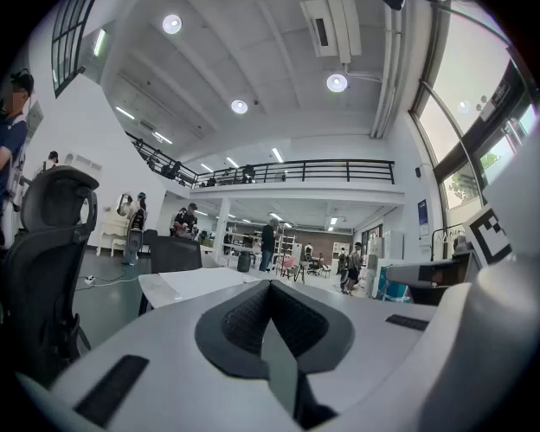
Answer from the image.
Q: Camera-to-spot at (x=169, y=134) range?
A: 533cm.
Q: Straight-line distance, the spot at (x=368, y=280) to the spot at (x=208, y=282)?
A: Just about 410cm.
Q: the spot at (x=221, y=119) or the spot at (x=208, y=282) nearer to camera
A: It's the spot at (x=208, y=282).
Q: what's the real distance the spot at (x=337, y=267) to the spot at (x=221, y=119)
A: I get 881cm.
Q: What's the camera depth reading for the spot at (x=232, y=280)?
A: 92cm.
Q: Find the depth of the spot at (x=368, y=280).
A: Somewhere near 295cm.
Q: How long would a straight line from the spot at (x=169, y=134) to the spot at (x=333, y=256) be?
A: My estimate is 1075cm.
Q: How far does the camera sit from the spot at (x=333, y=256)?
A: I'd say 599cm.
